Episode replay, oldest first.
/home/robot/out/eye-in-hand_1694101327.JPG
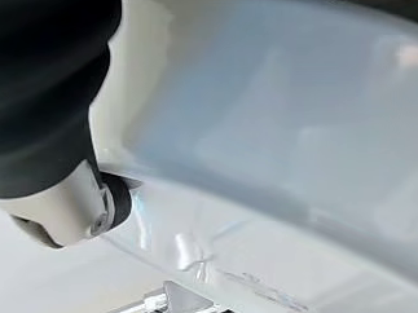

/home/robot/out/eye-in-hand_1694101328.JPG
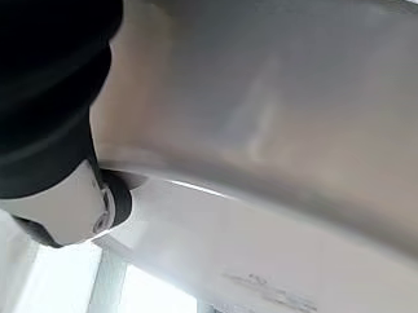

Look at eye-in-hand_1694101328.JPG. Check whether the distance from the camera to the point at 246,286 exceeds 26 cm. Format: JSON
{"value": false}
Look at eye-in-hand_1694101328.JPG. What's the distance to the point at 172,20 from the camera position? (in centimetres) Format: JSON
{"value_cm": 8.9}
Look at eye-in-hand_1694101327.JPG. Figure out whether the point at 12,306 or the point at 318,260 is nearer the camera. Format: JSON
{"value": "point at 318,260"}
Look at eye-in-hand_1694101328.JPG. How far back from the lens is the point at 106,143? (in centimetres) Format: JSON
{"value_cm": 9.6}
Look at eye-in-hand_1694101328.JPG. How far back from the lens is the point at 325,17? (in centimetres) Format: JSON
{"value_cm": 8.3}
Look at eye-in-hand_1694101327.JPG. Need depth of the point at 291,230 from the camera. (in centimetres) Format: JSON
{"value_cm": 10.0}
